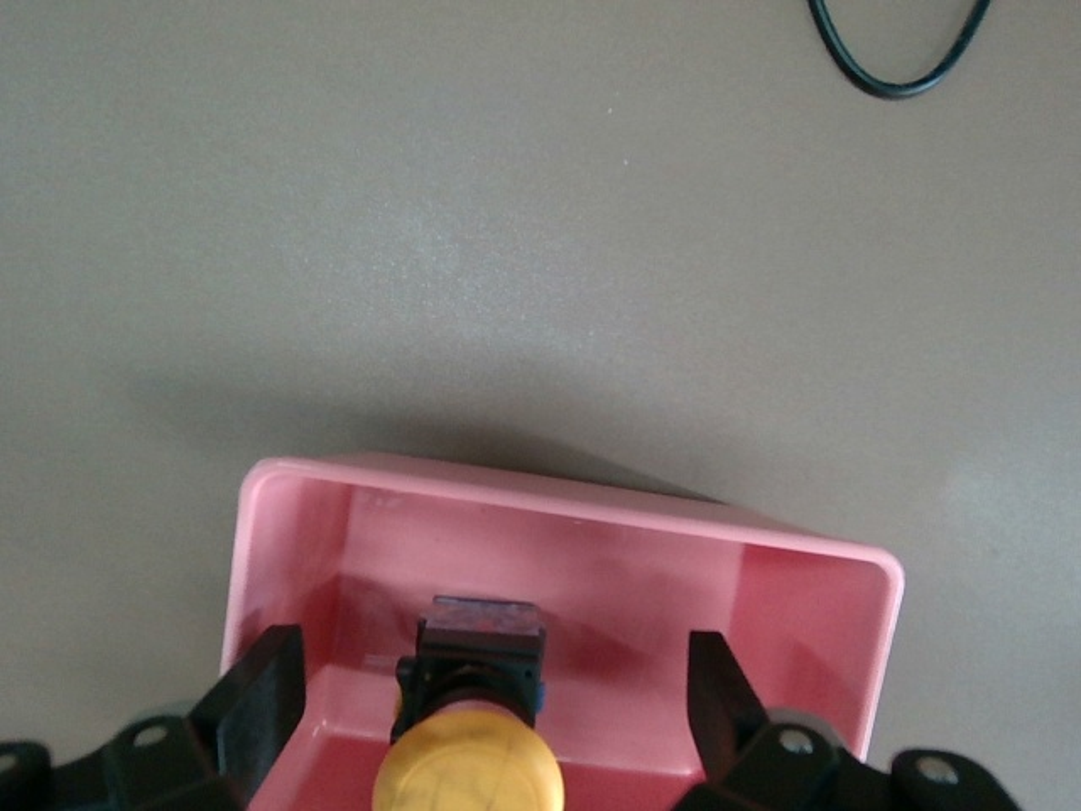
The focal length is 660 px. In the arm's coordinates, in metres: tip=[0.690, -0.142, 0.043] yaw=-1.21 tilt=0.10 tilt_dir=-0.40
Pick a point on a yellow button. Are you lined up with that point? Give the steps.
Yellow button: pixel (470, 769)
Spot straight below the gripper: (501, 646)
Gap right in the image ≈ -0.007 m
Gap up in the image ≈ -0.008 m
Image right, in the arm's axes = (cos(yaw), sin(yaw)) = (cos(-1.21), sin(-1.21)) = (0.353, -0.936)
Image up, in the arm's axes = (-sin(yaw), cos(yaw)) = (0.936, 0.353)
Move = gap right × image right + gap up × image up = -0.007 × (0.353, -0.936) + (-0.008) × (0.936, 0.353) = (-0.010, 0.004) m
New position = tip + move = (0.690, -0.142) + (-0.010, 0.004) = (0.680, -0.138) m
Distance to move = √((-0.010)² + 0.004²) = 0.011 m
Lined up (within 0.02 m)? 0.011 < 0.02, so yes
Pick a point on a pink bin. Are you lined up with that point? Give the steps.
Pink bin: pixel (558, 502)
Spot straight below the gripper: (501, 646)
Gap right in the image ≈ 0.012 m
Gap up in the image ≈ 0.040 m
Image right, in the arm's axes = (cos(yaw), sin(yaw)) = (cos(-1.21), sin(-1.21)) = (0.353, -0.936)
Image up, in the arm's axes = (-sin(yaw), cos(yaw)) = (0.936, 0.353)
Move = gap right × image right + gap up × image up = 0.012 × (0.353, -0.936) + 0.040 × (0.936, 0.353) = (0.042, 0.003) m
New position = tip + move = (0.690, -0.142) + (0.042, 0.003) = (0.732, -0.139) m
Distance to move = √(0.042² + 0.003²) = 0.042 m
Lined up (within 0.02 m)? 0.042 ≥ 0.02, so no
